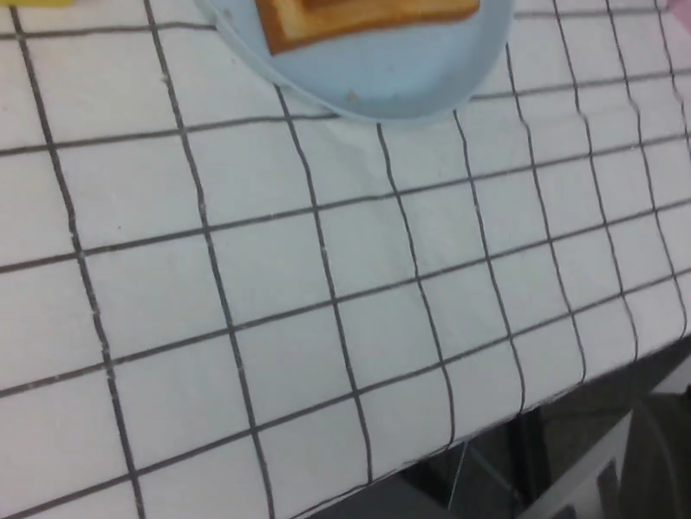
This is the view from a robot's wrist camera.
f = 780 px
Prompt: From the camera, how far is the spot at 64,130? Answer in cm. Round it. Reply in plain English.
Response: Approximately 28 centimeters.

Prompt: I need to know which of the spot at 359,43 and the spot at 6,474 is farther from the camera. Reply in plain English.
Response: The spot at 359,43, by depth.

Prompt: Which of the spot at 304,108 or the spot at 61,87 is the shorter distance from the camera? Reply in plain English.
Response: Pretty sure it's the spot at 61,87.

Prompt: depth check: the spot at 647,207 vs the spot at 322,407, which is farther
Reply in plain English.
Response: It's the spot at 647,207.

